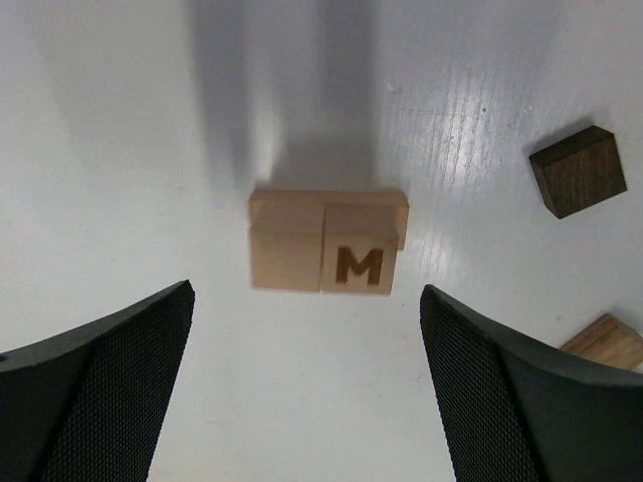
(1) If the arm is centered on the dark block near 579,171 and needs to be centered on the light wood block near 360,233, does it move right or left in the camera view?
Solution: left
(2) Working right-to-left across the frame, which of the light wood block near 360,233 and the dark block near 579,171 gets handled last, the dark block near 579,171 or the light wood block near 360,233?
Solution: the light wood block
